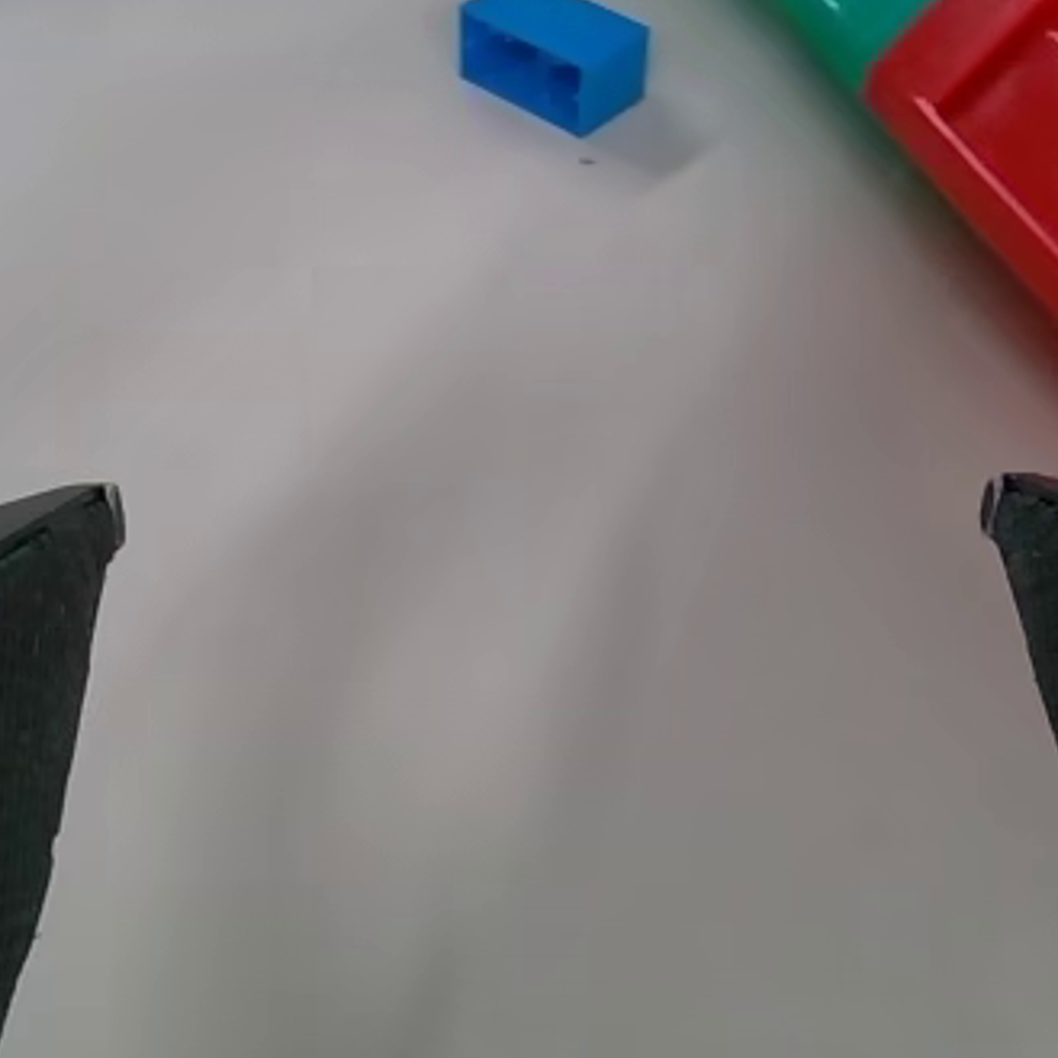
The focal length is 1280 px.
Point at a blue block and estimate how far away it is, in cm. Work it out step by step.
Location: (557, 53)
Opposite edges: (459, 11), (641, 94)
Size in the image = sqrt((641 - 459)^2 + (94 - 11)^2) = 200 px
Actual size: about 3.7 cm
Depth = focal length * actual size / size in the image = 1280 * 3.7 / 200 = 23.7 cm
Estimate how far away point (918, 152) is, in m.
0.191
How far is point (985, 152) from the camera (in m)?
0.182
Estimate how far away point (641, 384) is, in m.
0.193
